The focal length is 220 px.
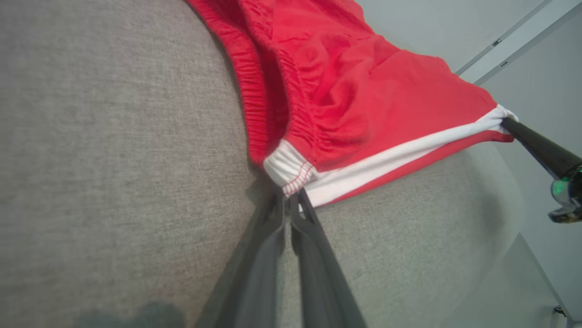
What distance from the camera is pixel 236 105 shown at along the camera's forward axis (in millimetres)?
123

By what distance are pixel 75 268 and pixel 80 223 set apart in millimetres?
14

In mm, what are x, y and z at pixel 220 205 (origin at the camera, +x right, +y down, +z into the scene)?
(-31, 14, 98)

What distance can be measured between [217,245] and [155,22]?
4.94 inches

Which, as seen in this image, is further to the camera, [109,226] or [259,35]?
[259,35]

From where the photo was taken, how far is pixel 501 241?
271mm

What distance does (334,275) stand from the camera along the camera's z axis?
62 millimetres

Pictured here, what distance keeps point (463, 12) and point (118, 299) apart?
4.103 ft

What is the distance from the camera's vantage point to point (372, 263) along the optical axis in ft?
0.447

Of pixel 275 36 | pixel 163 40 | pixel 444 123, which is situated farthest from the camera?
pixel 444 123

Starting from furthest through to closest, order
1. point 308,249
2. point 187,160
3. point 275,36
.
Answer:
point 275,36 → point 187,160 → point 308,249

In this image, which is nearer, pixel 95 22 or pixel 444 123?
pixel 95 22

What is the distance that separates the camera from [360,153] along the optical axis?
135mm

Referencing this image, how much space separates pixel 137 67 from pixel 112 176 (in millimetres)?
56

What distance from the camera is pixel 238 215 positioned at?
101mm

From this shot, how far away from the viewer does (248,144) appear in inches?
4.62

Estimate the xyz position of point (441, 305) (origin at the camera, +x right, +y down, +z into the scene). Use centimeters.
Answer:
(11.4, 10.0, 16.3)

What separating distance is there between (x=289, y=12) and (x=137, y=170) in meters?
0.150

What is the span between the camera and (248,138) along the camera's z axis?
0.390 feet

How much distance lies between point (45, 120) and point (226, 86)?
0.078m

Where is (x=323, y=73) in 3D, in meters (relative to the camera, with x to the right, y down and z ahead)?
(0.021, -0.064, 0.142)

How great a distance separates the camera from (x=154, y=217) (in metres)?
0.083
